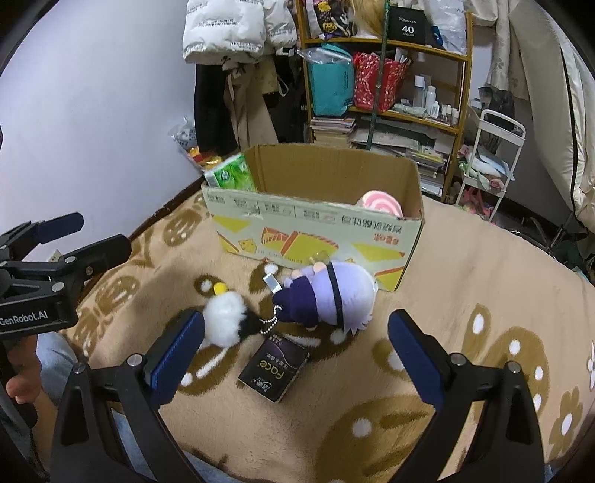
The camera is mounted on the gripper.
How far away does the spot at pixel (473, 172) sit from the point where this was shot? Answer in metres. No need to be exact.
Roughly 0.63 m from the viewpoint.

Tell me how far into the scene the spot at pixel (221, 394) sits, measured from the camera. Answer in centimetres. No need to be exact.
Around 20 cm.

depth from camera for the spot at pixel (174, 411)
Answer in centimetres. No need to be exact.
It's roughly 19 cm from the lens.

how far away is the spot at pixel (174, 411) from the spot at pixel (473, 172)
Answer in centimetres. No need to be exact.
They're about 102 cm apart.

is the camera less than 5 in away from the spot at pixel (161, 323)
No

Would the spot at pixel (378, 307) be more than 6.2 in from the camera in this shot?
Yes

